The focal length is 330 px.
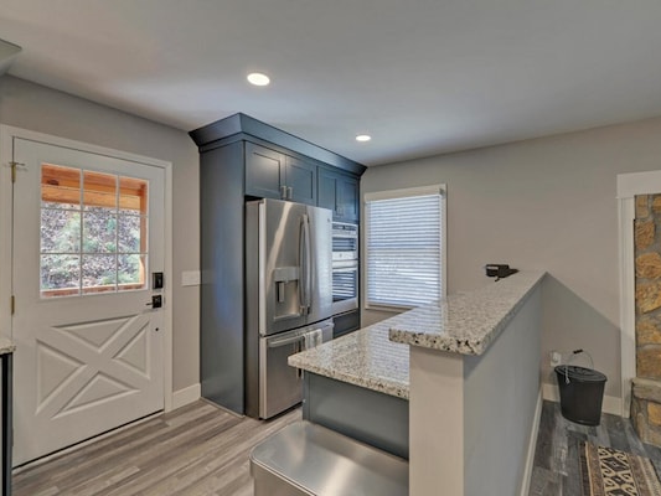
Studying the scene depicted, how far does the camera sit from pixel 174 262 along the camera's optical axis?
2927mm

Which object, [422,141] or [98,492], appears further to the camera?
[422,141]

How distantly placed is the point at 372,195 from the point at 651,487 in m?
3.34

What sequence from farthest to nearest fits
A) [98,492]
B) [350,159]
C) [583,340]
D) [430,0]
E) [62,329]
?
[350,159] > [583,340] > [62,329] > [98,492] > [430,0]

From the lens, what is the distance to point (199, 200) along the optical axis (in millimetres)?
3134

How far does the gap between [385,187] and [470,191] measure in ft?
3.33

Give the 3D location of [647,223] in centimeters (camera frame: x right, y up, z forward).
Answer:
(263, 20, 269)

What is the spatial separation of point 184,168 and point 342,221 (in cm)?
179

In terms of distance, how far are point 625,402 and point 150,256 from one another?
13.6 ft

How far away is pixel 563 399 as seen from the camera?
2.73 m

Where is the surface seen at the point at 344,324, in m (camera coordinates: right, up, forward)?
(0.17, -0.93, 4.03)

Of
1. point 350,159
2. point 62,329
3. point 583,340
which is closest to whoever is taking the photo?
point 62,329

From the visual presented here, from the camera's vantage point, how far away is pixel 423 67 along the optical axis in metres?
1.96

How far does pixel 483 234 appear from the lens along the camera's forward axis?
3435 millimetres

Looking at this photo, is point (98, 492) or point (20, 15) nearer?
point (20, 15)

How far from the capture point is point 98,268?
2.49 metres

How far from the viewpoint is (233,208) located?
2.84 metres

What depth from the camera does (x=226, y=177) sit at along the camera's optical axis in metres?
2.90

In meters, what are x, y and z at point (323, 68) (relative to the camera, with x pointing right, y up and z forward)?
(-0.04, 1.07, 1.98)

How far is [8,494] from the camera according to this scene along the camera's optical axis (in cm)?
160

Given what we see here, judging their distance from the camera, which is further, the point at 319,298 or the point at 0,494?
the point at 319,298

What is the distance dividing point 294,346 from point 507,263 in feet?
7.38

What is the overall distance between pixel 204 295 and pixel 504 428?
2.60m
